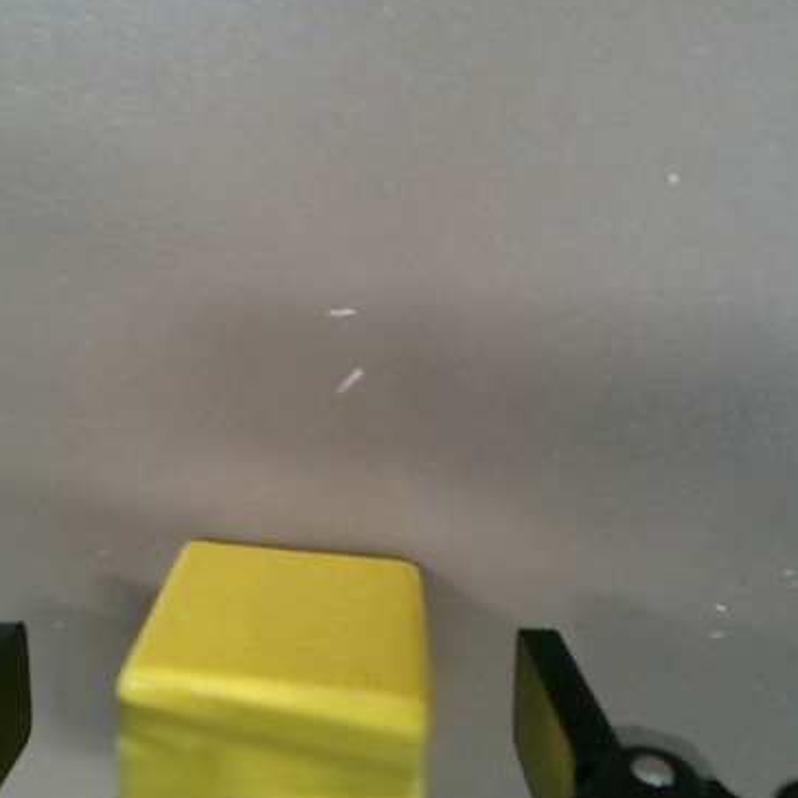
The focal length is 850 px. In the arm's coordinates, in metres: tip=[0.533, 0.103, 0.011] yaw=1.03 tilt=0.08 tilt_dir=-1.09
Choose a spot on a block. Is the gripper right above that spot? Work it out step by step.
Block: pixel (272, 691)
Spot straight below the gripper: (280, 652)
Error right in the image: about 0.002 m
Error up in the image: about 0.010 m (as if seen from straight overhead; perspective puts the point's pixel below the landing spot)
Image right, in the arm's axes = (cos(yaw), sin(yaw)) = (cos(1.03), sin(1.03)) = (0.515, 0.857)
Image up, in the arm's axes = (-sin(yaw), cos(yaw)) = (-0.857, 0.515)
Move = error right * image right + error up * image up = 0.002 * (0.515, 0.857) + 0.010 * (-0.857, 0.515) = (-0.008, 0.007) m
Goal = tip + move = (0.533, 0.103) + (-0.008, 0.007) = (0.525, 0.110) m
Length of the move = sqrt((-0.008)^2 + 0.007^2) = 0.011 m
Lined up (within 0.02 m)? 0.011 < 0.02, so yes
